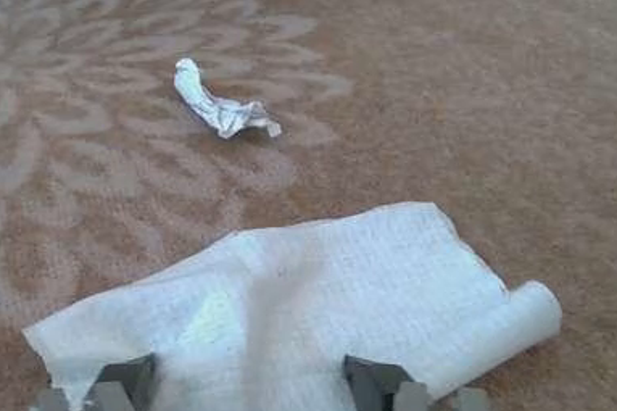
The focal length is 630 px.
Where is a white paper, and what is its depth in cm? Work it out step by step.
Position in the image: (250, 324)
Opposite edges: (51, 374), (543, 286)
Apparent size = √((543 − 51)² + (374 − 286)²) = 500 px
Actual size ≈ 18.1 cm
Distance = focal length × actual size ÷ apparent size = 630 × 18.1 ÷ 500 = 22.8 cm
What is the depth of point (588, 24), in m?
0.45
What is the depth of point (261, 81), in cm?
39.0
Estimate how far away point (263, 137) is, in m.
0.34
